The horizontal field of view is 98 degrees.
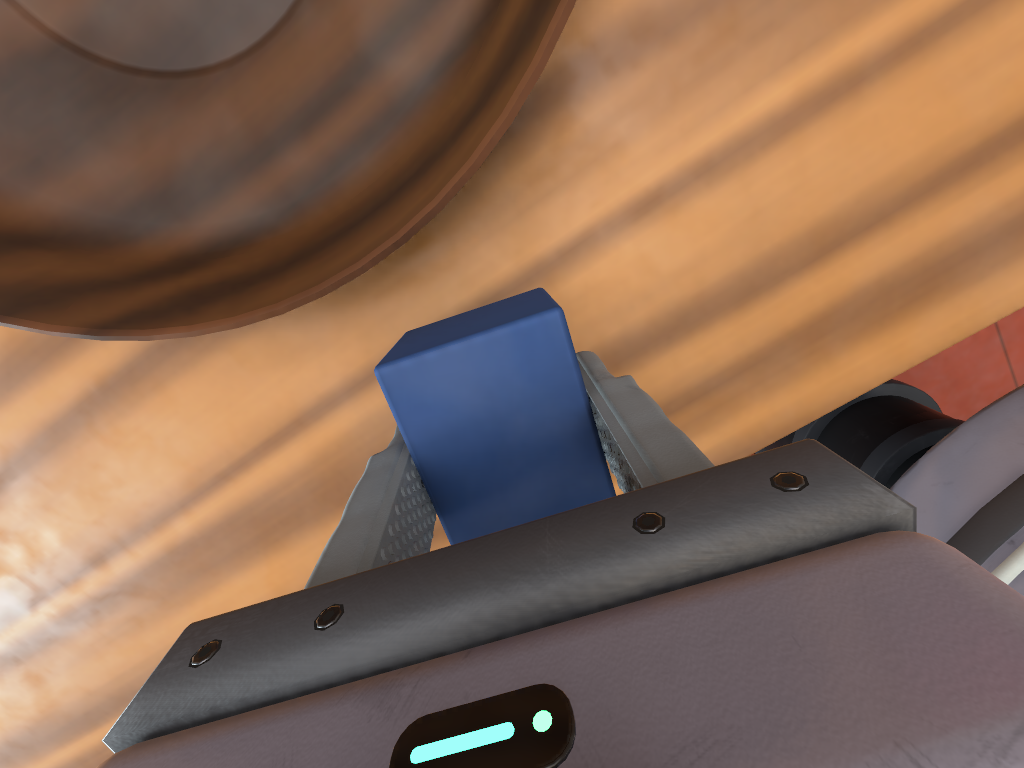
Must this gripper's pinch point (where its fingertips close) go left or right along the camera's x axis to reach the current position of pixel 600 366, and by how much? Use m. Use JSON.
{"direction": "right", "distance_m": 0.034}

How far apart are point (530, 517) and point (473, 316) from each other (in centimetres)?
7.1

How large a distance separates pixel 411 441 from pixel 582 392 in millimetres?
54

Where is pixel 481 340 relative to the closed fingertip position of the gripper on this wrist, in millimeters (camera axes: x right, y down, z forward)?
(-6, -21, -57)

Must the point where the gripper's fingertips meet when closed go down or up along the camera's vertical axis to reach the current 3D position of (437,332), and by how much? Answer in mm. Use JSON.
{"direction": "up", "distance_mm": 26}

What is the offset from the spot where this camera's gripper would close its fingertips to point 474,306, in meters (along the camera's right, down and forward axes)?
(-0.016, -0.048, 0.044)

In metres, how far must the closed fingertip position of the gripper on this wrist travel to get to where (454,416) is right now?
0.052

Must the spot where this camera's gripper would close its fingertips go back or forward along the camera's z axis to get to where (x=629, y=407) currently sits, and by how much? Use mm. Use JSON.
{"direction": "back", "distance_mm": 63}

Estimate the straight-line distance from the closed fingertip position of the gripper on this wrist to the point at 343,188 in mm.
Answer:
113

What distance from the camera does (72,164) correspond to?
0.628ft

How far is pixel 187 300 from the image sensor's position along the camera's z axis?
0.176m

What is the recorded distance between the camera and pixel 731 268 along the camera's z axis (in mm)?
222

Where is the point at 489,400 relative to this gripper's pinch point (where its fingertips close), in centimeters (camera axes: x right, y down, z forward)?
(-0.4, -0.4, -5.1)

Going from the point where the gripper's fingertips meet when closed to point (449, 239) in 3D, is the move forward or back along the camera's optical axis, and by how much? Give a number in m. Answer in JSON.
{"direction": "forward", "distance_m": 0.033}

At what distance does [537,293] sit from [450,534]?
0.289 ft

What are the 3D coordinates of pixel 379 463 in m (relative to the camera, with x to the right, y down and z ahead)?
(-0.041, 0.025, 0.141)

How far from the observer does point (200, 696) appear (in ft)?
0.205

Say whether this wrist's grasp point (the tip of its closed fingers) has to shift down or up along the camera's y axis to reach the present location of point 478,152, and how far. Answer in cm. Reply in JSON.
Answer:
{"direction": "up", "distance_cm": 8.4}

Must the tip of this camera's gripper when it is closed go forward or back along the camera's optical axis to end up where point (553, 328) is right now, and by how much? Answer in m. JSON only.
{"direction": "back", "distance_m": 0.057}

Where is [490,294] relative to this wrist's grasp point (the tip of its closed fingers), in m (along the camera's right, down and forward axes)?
(-0.008, -0.054, 0.042)
